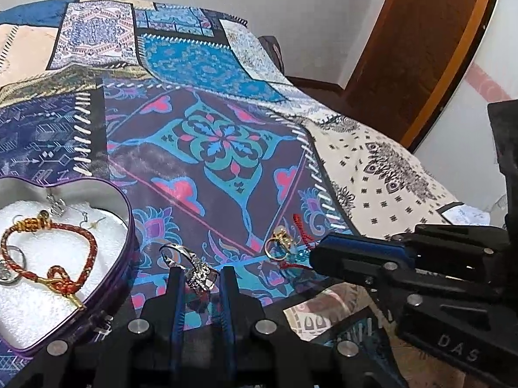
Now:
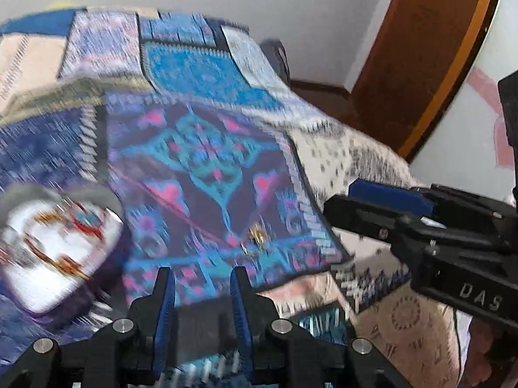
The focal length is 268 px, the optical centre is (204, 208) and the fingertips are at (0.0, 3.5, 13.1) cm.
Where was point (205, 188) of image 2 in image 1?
[221, 185]
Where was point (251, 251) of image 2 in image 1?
[277, 257]
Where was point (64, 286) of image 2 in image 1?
[57, 311]
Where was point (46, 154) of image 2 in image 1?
[33, 146]
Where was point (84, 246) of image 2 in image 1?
[80, 259]
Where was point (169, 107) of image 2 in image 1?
[175, 94]
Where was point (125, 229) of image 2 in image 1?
[131, 236]
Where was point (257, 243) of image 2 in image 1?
[283, 248]
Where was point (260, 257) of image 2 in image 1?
[286, 264]
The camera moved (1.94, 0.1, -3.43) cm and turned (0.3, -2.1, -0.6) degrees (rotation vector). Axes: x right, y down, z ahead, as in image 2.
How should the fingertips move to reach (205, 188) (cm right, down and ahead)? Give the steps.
In image 1: (221, 185)
Lens distortion: small
With the camera's turn undone = (221, 185) rotated by (-0.3, 2.1, 0.6) degrees = (231, 187)
Disparity in x = 231 - 205 = 26 px
Pixels from centre = 231 - 204 = 27 px
Depth = (focal length · move right - pixels from centre · move ahead) / disparity = (268 · 1.94 - 27 · (-3.43)) / 26 = (519.92 - (-92.61)) / 26 = 612.53 / 26 = 23.6 cm
Right of the camera = (x - centre x) · depth / focal length = (205 - 204) · 23.6 / 268 = 0.1 cm
Down from the camera = (y - centre y) · depth / focal length = (188 - 208) · 23.6 / 268 = -1.8 cm
Offset = (right, down, depth) - fingertips = (0.1, -1.8, 23.6) - (0.0, 3.5, 13.1) = (0.1, -5.3, 10.5) cm
Between the fingers? no
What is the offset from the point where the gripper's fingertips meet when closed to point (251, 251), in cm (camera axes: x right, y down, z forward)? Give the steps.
In image 1: (277, 257)
Lens distortion: small
With the camera's turn undone = (277, 257) rotated by (-0.3, 2.1, 0.6) degrees = (287, 260)
Disparity in x = 287 - 251 = 36 px
Pixels from centre = 287 - 204 = 83 px
Depth = (focal length · move right - pixels from centre · move ahead) / disparity = (268 · 1.94 - 83 · (-3.43)) / 36 = (519.92 - (-284.69)) / 36 = 804.61 / 36 = 22.4 cm
Right of the camera ≈ 4.1 cm
Down from the camera ≈ 3.6 cm
Offset = (right, down, depth) - fingertips = (4.1, 3.6, 22.4) - (0.0, 3.5, 13.1) = (4.1, 0.1, 9.3) cm
Between the fingers? no
